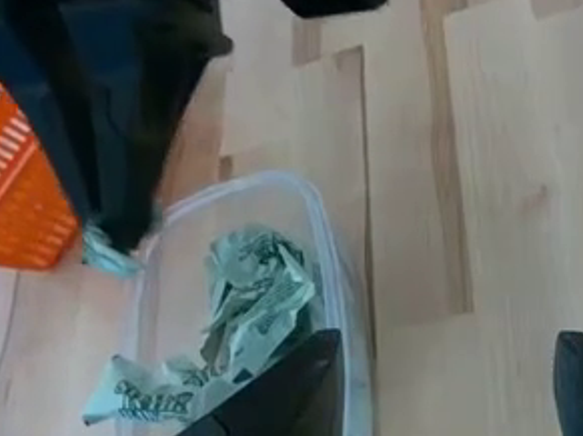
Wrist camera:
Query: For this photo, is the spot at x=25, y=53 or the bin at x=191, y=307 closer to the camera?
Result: spot at x=25, y=53
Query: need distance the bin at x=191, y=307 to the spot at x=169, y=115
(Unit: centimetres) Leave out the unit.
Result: 13.2
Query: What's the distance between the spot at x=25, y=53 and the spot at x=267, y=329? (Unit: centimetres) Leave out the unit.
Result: 12.1
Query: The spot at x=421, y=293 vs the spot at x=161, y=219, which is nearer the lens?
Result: spot at x=421, y=293
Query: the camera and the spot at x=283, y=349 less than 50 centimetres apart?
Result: Yep.
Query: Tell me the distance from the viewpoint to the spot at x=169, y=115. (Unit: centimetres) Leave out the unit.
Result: 22.0
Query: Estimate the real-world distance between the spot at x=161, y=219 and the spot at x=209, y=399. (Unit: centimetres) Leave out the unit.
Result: 13.9
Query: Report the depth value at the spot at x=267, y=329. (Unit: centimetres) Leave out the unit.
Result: 24.8
